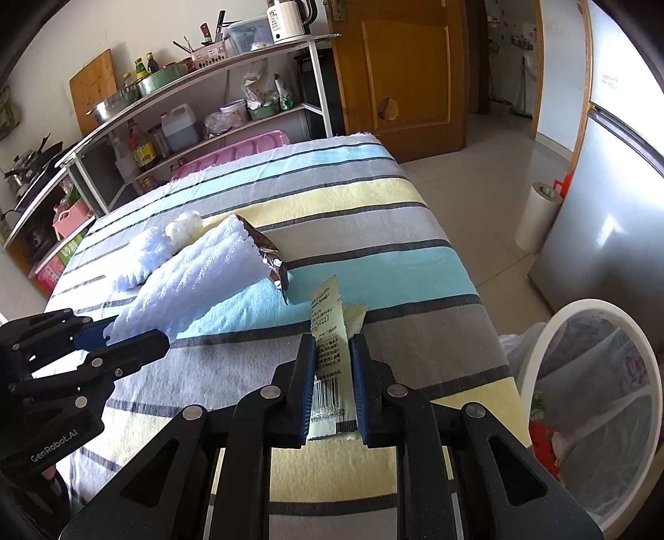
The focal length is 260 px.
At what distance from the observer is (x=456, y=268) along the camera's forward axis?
162 millimetres

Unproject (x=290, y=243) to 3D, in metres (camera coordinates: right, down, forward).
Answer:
(-0.032, -0.029, 0.201)

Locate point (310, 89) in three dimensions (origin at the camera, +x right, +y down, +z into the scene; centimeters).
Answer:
(-9.4, -89.4, 96.5)

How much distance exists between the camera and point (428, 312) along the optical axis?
0.470 feet

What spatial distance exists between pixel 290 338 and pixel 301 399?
0.237 ft

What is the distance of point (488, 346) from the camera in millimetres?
123

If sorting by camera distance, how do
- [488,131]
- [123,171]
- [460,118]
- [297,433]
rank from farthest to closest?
1. [488,131]
2. [460,118]
3. [123,171]
4. [297,433]

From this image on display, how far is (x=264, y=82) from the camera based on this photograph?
0.881 m

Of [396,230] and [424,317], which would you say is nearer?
[424,317]

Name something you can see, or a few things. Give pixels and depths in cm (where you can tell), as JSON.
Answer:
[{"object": "cluttered shelf rack", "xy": [187, 104], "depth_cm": 83.2}, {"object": "wooden door", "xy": [403, 71], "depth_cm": 88.0}, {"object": "barcode", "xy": [326, 394], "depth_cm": 10.5}, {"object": "paper roll", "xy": [538, 216], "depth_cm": 64.8}, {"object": "bag", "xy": [589, 395]}]

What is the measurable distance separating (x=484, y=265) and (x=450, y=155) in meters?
0.888

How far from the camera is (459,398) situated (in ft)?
0.356

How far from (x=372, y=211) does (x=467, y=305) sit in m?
0.113

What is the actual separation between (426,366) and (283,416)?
8.5 centimetres

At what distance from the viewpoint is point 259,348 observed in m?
0.146

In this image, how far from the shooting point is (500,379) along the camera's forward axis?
0.109 m

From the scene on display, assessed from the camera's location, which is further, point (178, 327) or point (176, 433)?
point (178, 327)

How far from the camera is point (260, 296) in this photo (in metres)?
0.171
